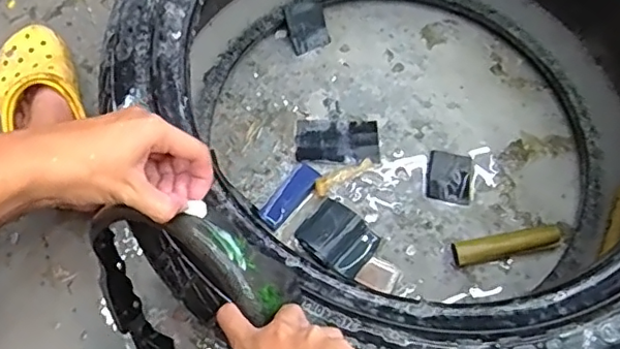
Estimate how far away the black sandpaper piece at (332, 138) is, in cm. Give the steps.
Opposite edges: (294, 140), (379, 142)
True span ≈ 11.8 cm
Span in the image = √((379 - 294)² + (142 - 140)²) = 85 px
Focal length ≈ 580 px
Distance = focal length × true span / span in the image = 580 × 11.8 / 85 = 80.5 cm
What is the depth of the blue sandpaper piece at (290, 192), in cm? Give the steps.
Opposite edges: (312, 167), (266, 223)
True span ≈ 9.7 cm
Span in the image = √((312 - 266)² + (223 - 167)²) = 72 px
Distance = focal length × true span / span in the image = 580 × 9.7 / 72 = 78.1 cm
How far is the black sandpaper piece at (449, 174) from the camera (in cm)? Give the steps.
Opposite edges: (449, 152), (449, 203)
True span ≈ 7.0 cm
Span in the image = 203 - 152 = 51 px
Distance = focal length × true span / span in the image = 580 × 7.0 / 51 = 79.6 cm
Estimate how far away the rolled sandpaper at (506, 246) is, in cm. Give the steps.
Opposite edges: (453, 255), (562, 235)
True span ≈ 14.4 cm
Span in the image = √((562 - 453)² + (255 - 235)²) = 111 px
Distance = focal length × true span / span in the image = 580 × 14.4 / 111 = 75.2 cm
